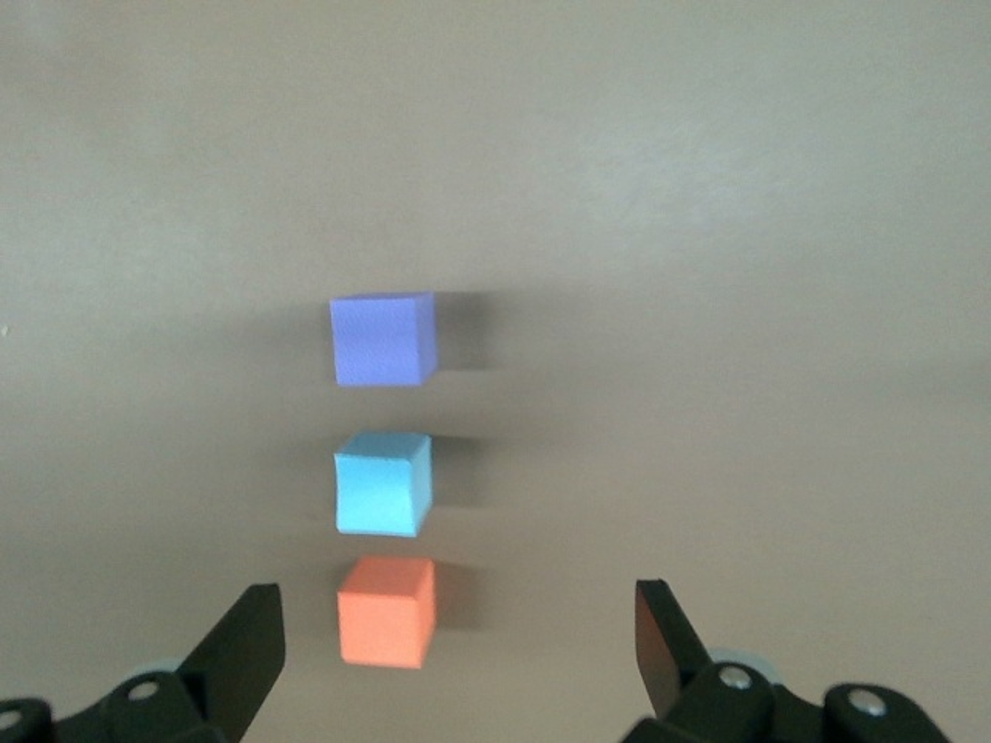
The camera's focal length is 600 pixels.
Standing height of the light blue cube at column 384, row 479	65 millimetres
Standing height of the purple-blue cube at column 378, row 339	62 millimetres
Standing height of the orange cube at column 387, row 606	61 millimetres
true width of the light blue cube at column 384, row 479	73 millimetres
